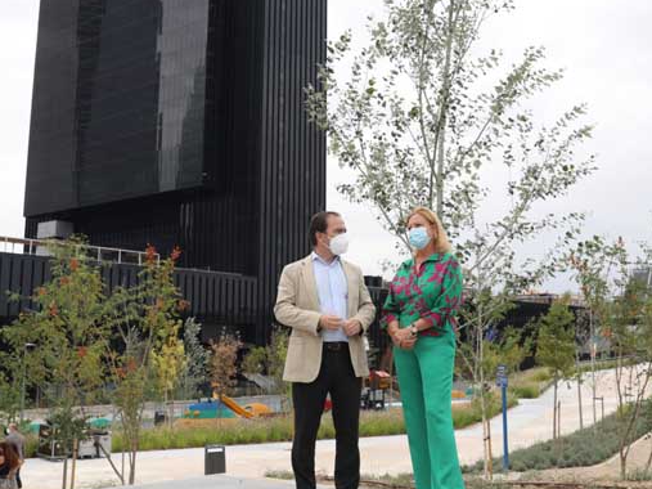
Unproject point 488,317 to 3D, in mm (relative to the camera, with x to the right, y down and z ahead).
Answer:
(1795, 804, 8949)

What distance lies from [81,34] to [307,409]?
6208cm

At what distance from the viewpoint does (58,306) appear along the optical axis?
512 inches

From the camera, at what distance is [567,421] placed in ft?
85.9

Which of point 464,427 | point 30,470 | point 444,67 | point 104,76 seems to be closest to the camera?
point 444,67

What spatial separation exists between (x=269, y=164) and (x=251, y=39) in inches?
331

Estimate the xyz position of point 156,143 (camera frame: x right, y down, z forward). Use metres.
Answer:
(-11.42, -6.80, 54.71)

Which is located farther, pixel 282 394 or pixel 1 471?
pixel 282 394

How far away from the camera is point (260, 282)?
5035 cm

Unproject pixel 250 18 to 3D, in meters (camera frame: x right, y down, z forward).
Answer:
(-4.96, -14.77, 52.84)

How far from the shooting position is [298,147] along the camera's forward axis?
53.1 m

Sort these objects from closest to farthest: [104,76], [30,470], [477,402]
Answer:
1. [477,402]
2. [30,470]
3. [104,76]

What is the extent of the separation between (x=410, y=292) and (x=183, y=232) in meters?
51.1

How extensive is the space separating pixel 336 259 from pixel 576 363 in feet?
83.2

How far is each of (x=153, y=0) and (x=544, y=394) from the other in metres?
37.2

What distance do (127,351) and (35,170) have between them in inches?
2157

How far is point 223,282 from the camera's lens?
158 feet

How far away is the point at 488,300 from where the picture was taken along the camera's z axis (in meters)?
8.92

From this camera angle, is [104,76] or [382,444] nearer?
[382,444]

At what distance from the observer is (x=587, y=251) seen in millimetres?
10827

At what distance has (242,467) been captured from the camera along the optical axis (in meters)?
16.0

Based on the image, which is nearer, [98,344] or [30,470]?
[98,344]

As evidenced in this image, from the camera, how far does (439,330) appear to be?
4.47m
